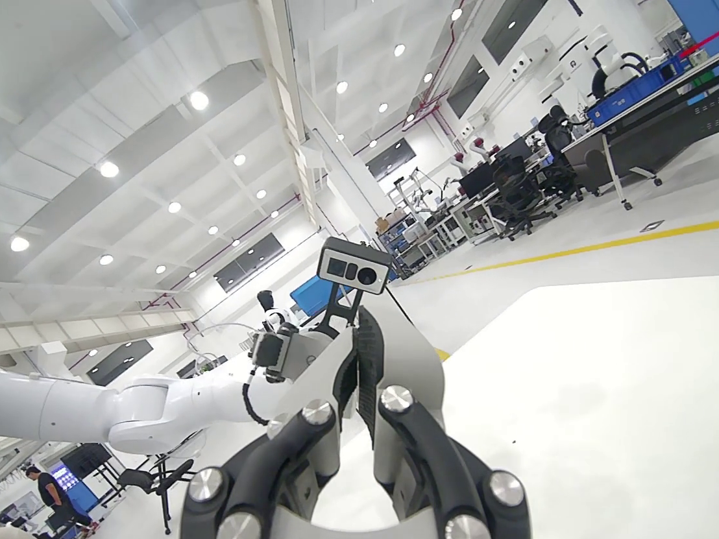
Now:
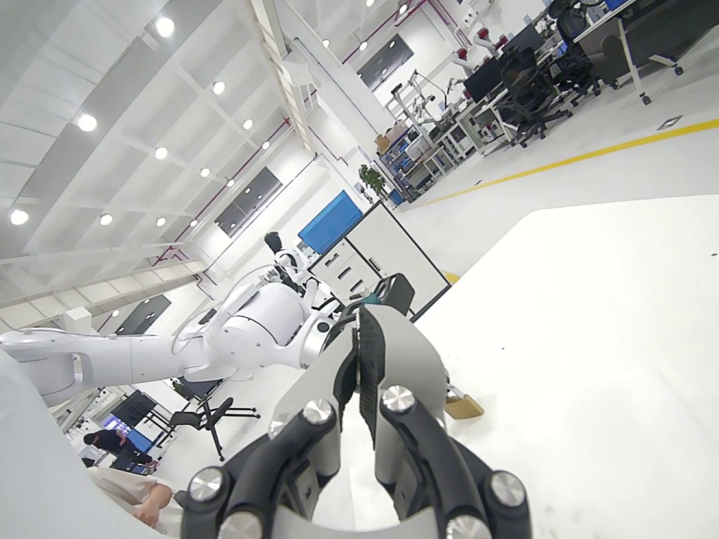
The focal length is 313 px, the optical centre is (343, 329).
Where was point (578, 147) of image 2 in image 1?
[563, 244]
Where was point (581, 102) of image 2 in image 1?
[564, 205]
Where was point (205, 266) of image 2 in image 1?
[195, 316]
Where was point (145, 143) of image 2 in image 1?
[161, 196]
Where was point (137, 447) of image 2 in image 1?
[79, 504]
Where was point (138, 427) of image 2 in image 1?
[86, 480]
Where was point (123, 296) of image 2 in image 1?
[105, 336]
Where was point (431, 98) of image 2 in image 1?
[429, 192]
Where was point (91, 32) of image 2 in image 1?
[128, 91]
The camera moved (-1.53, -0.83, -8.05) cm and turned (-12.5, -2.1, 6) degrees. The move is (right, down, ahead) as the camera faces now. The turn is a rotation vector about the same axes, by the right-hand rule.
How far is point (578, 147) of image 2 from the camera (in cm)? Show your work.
In image 1: (563, 244)
Lens distortion: too large to triangulate
Depth ≈ 253.4 cm
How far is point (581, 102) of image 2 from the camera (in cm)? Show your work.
In image 1: (564, 205)
Lens distortion: too large to triangulate
Depth ≈ 336.2 cm
